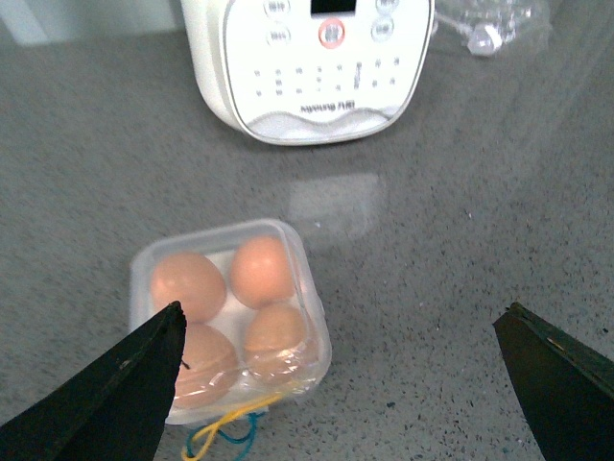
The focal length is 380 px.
Could you work out how far sideways the hand must move to line up with the egg @ (184, 278)? Answer in millimetres. A rough figure will do.
74 to the left

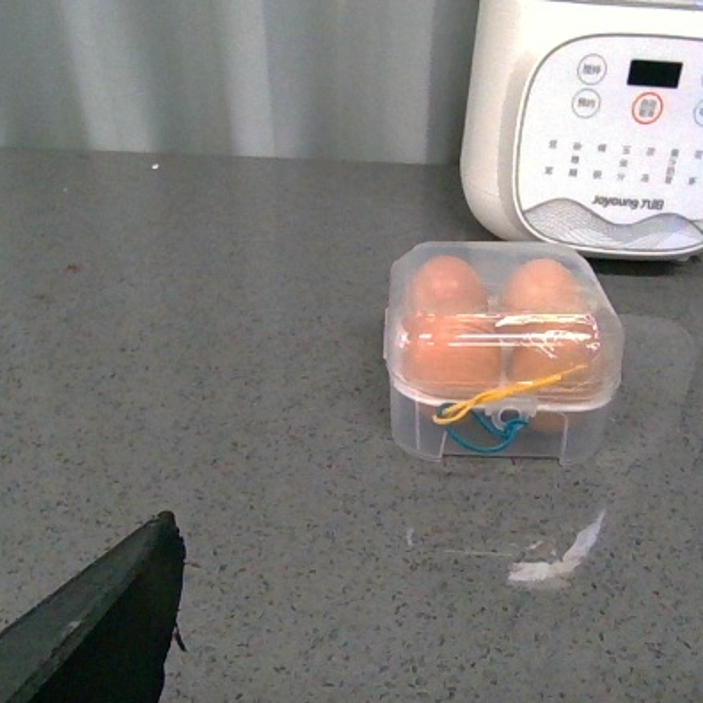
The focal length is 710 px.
Could you work out how far sideways the hand must move to line up with the box @ (505, 339)? Answer in millimetres. A rough figure will do.
31 to the right

